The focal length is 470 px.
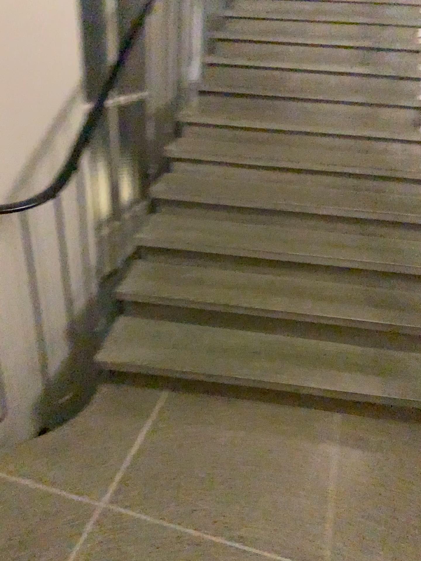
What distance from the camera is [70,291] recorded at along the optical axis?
2.52m

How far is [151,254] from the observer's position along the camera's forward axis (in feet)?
8.10

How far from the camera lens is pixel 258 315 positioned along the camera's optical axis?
2.23 m

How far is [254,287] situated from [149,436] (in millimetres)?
871

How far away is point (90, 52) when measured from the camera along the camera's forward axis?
101 inches

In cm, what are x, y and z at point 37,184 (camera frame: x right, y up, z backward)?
(-76, 40, -206)

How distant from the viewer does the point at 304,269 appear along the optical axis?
95.0 inches

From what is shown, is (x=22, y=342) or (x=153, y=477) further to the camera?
(x=22, y=342)

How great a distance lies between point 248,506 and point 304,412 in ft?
1.75

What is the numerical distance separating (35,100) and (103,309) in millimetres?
1182

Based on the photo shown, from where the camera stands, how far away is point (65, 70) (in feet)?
6.99

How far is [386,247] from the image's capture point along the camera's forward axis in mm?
2402

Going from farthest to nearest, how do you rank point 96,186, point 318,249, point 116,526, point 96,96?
point 96,96 > point 318,249 > point 96,186 > point 116,526

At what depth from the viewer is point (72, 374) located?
2721 millimetres

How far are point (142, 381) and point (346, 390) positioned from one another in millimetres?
881

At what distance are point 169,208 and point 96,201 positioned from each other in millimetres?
691

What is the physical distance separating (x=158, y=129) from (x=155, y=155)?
0.21 metres

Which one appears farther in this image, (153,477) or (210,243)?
(210,243)

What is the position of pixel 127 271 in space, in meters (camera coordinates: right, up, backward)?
(-0.41, 0.01, -2.34)

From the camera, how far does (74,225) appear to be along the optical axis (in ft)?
7.66

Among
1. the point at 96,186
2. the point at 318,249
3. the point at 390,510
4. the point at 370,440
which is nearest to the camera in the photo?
the point at 390,510

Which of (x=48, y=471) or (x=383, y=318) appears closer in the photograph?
(x=48, y=471)

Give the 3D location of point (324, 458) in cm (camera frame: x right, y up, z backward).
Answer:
(43, -70, -176)
